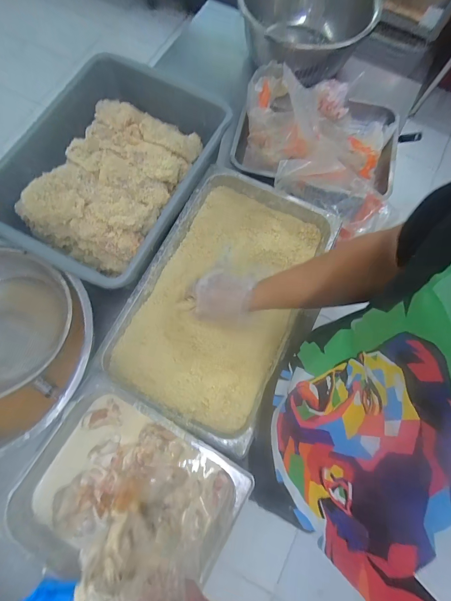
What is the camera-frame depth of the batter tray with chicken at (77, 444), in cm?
45.3
